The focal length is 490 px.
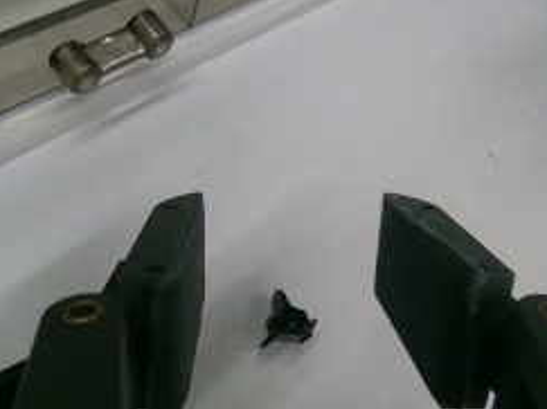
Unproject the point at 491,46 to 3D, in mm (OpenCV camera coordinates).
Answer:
(97, -71, 223)

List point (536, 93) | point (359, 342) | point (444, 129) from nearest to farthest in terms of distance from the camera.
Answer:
point (359, 342) < point (444, 129) < point (536, 93)

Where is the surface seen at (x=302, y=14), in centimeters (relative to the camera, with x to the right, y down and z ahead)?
(1.1, -7.4, 19.5)

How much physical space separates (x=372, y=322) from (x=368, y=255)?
0.072 ft

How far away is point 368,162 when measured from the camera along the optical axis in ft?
0.574

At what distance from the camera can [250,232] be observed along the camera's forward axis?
150 mm

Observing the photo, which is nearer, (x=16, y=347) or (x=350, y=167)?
(x=16, y=347)

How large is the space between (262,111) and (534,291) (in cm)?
11.6

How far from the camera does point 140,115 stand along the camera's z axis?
0.154 meters

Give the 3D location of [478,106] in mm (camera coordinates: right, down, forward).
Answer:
(84, -40, 205)

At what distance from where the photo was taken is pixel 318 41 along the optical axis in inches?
7.54

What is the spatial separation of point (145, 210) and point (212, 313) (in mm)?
36

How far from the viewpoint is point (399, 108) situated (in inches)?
7.50

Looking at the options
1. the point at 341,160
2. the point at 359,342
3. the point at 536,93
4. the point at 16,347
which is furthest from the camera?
the point at 536,93

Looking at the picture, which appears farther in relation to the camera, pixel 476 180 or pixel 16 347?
pixel 476 180

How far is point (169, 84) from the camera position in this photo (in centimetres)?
16.3

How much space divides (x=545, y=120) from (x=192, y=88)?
152mm

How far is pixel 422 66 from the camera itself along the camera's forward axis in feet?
0.668

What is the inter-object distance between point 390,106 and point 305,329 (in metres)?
0.097

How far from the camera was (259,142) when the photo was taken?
0.539 feet

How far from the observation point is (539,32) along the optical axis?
0.238 metres

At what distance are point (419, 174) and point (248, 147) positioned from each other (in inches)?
2.54

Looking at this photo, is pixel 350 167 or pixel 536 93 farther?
pixel 536 93
